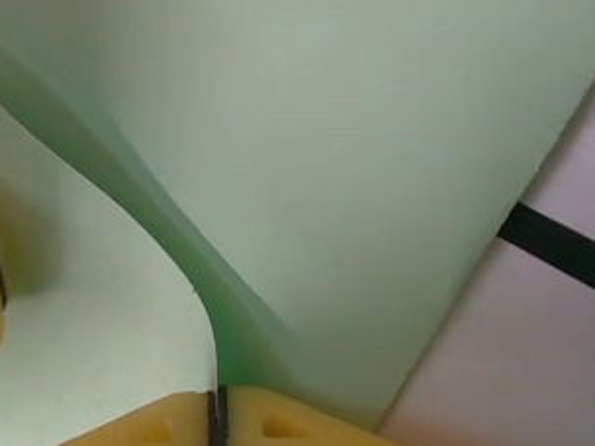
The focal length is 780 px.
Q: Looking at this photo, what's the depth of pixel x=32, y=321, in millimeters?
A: 116 mm
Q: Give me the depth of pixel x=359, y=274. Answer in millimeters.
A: 88 mm
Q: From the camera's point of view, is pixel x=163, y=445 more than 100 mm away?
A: no
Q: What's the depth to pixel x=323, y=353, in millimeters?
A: 92 mm
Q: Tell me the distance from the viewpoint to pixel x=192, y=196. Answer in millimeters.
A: 101 mm
